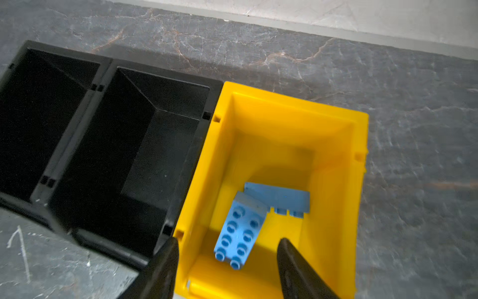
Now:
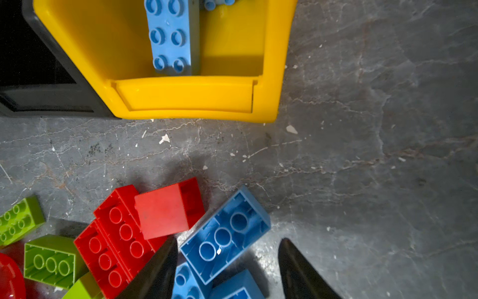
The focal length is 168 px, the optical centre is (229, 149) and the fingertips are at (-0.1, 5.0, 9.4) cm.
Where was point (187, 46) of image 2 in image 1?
[245, 255]
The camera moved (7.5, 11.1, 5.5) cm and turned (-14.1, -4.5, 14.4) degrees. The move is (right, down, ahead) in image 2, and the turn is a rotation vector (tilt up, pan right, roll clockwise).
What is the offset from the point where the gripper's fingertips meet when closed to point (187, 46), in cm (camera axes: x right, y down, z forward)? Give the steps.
Same point in image 1: (245, 255)
Lens distortion: small, but non-square pixels can throw off triangulation
Depth by eye: about 11.6 cm
Right of the camera: about -2.9 cm
Down from the camera: about -6.7 cm
Offset = (right, down, depth) - fingertips = (-2.9, -6.7, 11.6) - (-0.1, 5.0, 9.4) = (-2.8, -11.7, 2.2) cm
Between the fingers? no
